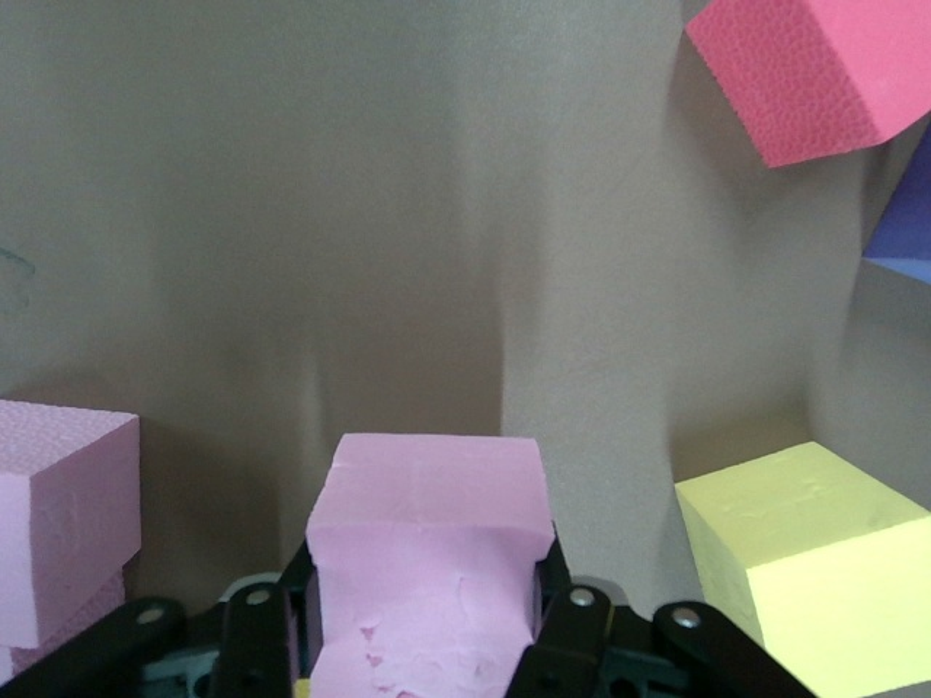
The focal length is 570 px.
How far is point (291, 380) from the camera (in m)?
0.225
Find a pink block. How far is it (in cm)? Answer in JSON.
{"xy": [69, 461], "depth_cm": 18.9}
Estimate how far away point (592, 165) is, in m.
0.209
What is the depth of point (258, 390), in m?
0.226
